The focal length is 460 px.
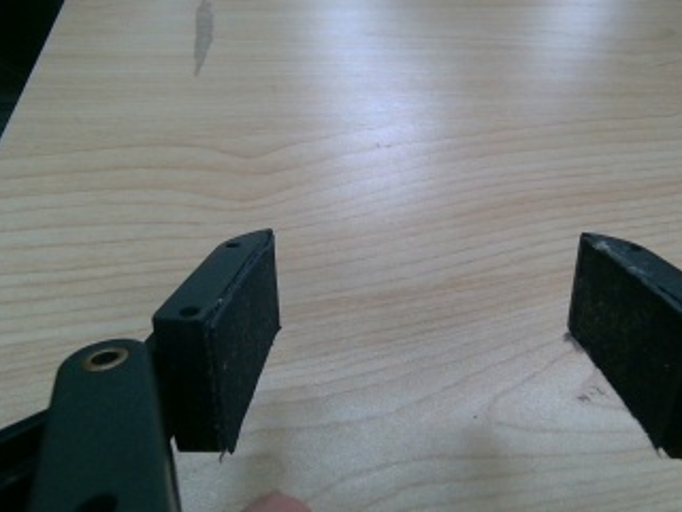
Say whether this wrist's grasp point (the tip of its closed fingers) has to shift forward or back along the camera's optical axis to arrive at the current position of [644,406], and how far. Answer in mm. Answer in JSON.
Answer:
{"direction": "back", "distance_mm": 38}

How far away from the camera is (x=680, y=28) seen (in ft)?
0.98

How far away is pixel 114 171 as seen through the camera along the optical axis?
6.97 inches

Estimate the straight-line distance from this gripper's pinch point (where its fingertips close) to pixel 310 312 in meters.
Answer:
0.04

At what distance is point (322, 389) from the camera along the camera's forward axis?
124 mm

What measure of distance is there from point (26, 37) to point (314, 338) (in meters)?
1.23

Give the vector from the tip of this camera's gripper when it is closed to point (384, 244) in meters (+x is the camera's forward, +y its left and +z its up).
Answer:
(0.048, 0.004, 0.006)

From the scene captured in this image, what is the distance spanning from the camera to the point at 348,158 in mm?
187

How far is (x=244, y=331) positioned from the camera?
0.08 metres

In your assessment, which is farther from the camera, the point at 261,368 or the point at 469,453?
the point at 469,453

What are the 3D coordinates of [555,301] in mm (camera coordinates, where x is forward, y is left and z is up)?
(144, -69, -15)

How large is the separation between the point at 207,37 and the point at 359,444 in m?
0.22

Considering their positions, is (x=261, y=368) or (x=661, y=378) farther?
(x=261, y=368)

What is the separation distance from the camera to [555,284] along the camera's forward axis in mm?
149

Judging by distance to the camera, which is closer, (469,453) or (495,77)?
(469,453)

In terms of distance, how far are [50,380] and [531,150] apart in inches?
7.52

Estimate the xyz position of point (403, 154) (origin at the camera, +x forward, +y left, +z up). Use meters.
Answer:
(0.191, -0.026, 0.042)

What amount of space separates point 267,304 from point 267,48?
0.635 feet

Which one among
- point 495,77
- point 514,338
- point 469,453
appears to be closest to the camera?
point 469,453

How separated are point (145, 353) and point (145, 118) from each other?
0.520 ft

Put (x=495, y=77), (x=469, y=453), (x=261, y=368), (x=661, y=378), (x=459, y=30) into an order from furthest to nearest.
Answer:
(x=459, y=30) → (x=495, y=77) → (x=469, y=453) → (x=261, y=368) → (x=661, y=378)

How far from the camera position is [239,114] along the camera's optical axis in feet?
0.67

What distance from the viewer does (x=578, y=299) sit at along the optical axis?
0.09 metres

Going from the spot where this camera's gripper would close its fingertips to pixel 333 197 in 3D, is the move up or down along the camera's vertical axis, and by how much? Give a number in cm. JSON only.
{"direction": "up", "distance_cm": 2.4}

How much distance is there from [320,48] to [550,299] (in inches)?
7.11

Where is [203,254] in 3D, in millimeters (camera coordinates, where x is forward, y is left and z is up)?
(152, 44, 0)

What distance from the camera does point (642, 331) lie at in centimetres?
7.2
